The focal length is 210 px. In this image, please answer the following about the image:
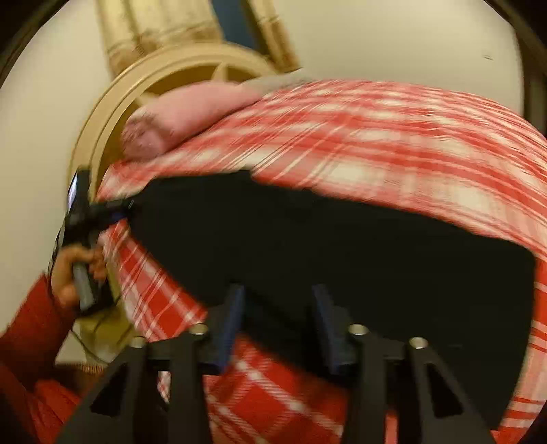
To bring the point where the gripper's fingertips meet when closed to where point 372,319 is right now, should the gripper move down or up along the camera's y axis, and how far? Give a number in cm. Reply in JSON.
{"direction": "down", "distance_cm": 2.1}

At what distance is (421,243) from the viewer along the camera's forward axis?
144 millimetres

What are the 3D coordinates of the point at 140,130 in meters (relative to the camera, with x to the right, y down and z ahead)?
(-0.504, -0.387, 0.591)

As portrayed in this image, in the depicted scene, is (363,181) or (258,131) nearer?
(363,181)

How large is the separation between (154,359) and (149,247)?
256 millimetres

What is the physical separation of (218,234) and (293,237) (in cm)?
8.7

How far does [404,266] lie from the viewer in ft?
0.454

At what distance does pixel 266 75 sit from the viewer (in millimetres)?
1385

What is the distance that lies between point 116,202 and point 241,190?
231mm

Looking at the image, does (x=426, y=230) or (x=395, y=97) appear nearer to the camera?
(x=426, y=230)

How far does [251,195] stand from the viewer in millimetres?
248

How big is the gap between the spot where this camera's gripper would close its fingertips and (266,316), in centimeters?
3.5

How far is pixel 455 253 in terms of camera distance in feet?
0.406

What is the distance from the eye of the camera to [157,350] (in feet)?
0.217

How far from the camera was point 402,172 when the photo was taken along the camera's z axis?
0.236 m

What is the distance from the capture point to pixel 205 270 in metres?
0.206

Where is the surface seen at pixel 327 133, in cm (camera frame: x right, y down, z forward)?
(10.5, -20.6, 38.4)

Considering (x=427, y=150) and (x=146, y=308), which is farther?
(x=427, y=150)

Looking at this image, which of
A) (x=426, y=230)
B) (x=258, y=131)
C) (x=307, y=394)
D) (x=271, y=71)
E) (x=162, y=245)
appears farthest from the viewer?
(x=271, y=71)

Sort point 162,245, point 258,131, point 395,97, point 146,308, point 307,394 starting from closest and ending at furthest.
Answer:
1. point 307,394
2. point 146,308
3. point 162,245
4. point 258,131
5. point 395,97

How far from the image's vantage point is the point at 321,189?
0.825 feet

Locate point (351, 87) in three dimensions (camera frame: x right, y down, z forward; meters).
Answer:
(0.373, -0.722, 0.794)

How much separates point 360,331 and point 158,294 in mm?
227

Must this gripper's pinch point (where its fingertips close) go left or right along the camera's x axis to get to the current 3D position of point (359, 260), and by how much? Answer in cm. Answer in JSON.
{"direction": "right", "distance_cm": 6.5}

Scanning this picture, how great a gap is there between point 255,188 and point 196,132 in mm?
602

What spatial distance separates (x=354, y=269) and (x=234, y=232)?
0.426 feet

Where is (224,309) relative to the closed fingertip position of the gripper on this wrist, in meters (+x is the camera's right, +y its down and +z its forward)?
(-0.026, -0.001, -0.036)
